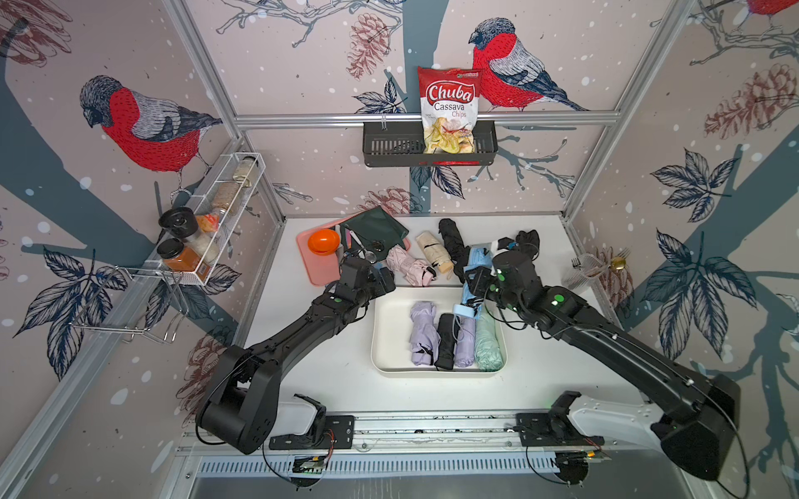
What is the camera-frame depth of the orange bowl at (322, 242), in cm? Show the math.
Physical span ≈ 10.8 cm
Opposite edges: (307, 242), (338, 242)
Span in pixels = 338 − 307 = 31 px
Focal length ≈ 300 px
Distance = focal length × physical span ÷ span in pixels = 300 × 10.8 ÷ 31 = 104.5 cm
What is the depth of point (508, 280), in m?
0.572
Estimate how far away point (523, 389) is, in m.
0.820
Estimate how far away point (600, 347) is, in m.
0.472
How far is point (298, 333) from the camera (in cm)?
52.2
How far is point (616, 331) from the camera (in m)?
0.484
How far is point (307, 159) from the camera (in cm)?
109.1
